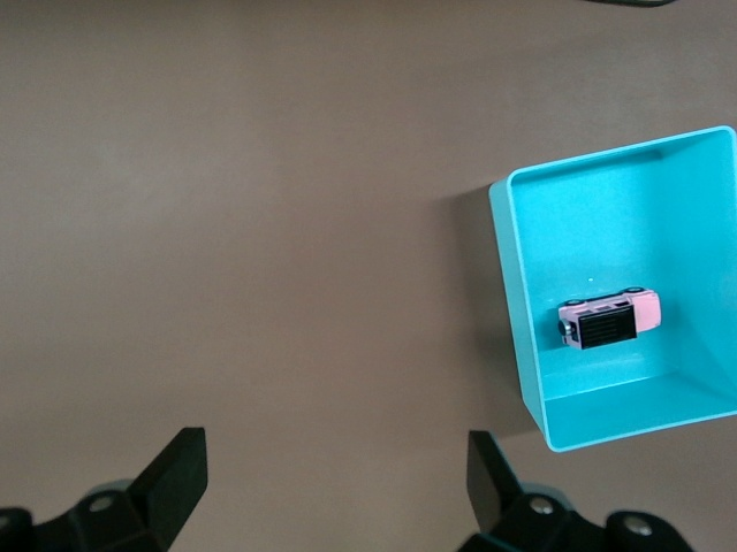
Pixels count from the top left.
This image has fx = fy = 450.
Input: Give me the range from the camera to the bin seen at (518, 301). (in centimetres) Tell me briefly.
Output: The bin seen at (518, 301) appears at a camera distance of 51.7cm.
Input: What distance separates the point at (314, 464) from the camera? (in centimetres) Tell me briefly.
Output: The point at (314, 464) sits 60.8cm from the camera.
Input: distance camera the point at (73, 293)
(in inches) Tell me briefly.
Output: In camera coordinates, the point at (73, 293) has a depth of 22.0in.
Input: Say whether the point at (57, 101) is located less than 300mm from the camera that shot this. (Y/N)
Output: N
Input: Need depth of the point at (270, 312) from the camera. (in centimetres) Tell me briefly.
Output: The range from the camera to the point at (270, 312) is 57.1cm.
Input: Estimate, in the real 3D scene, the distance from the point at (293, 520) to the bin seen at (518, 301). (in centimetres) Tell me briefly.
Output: A string stretched from the point at (293, 520) to the bin seen at (518, 301) would measure 43.3cm.
